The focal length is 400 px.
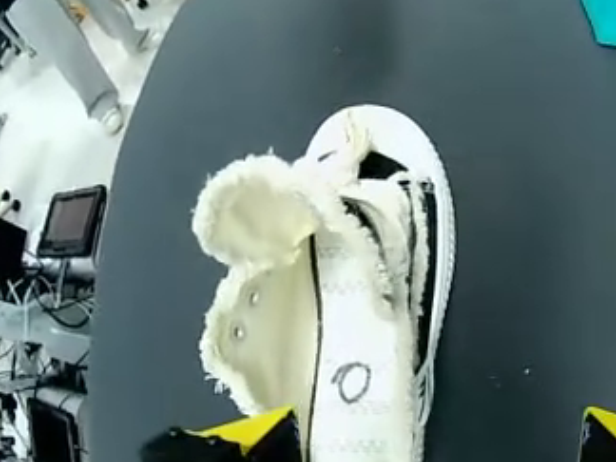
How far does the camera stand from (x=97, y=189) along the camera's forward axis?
984mm

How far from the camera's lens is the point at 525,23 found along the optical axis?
28.8 centimetres

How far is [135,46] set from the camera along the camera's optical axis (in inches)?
66.73

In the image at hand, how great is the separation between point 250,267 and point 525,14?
32.8cm

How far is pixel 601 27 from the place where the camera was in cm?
24.5

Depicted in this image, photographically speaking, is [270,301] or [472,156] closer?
[270,301]

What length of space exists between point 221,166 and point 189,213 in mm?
46

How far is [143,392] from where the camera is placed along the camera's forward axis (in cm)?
28.5

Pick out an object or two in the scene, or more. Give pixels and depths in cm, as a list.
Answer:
- shoe (335, 348): 21.5 cm

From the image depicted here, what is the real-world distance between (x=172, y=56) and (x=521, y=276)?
1.372 feet

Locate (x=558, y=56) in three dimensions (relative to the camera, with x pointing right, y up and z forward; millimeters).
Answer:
(198, 156, 267)

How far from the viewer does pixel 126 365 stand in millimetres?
298

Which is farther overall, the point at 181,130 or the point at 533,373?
the point at 181,130

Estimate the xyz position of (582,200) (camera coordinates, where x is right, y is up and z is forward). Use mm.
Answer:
(183, 24, 223)

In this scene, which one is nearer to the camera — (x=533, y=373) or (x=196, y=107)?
(x=533, y=373)

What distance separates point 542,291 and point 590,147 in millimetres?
119

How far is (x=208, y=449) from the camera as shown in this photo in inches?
2.87

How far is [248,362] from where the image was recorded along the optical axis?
7.19 inches
